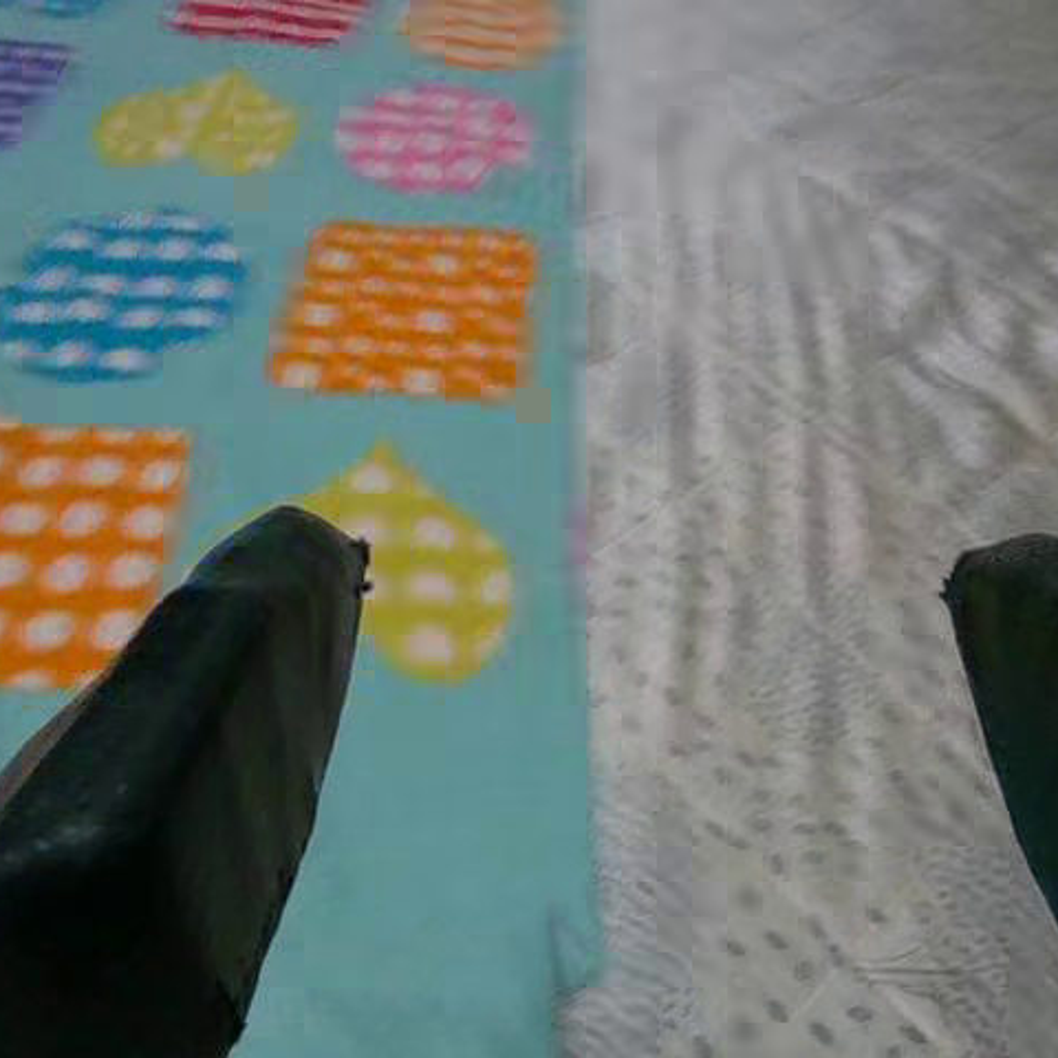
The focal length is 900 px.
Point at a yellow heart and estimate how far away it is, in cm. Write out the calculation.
Position in the image: (225, 122)
Endpoints: (100, 122), (296, 122)
Span in the image = 296 − 100 = 196 px
Physical span ≈ 12.4 cm
Depth = focal length × physical span ÷ span in the image = 900 × 12.4 ÷ 196 = 56.9 cm
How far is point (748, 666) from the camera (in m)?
0.396
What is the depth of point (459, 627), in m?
0.390
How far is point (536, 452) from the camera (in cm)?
45.1
